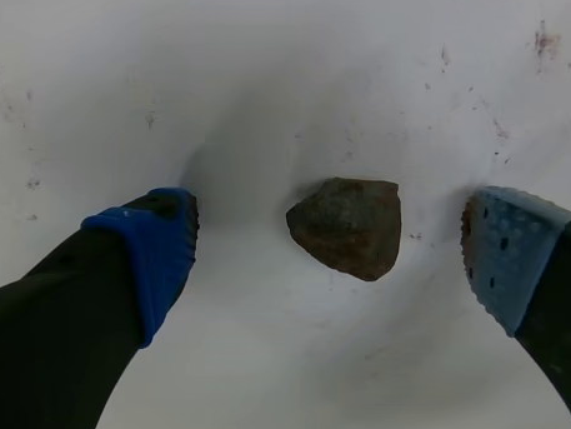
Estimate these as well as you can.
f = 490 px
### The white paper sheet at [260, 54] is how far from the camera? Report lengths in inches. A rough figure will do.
~4 in

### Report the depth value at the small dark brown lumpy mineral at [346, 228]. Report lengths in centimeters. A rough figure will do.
~10 cm

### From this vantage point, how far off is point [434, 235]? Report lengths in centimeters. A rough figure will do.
~12 cm

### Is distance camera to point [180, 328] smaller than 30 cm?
yes

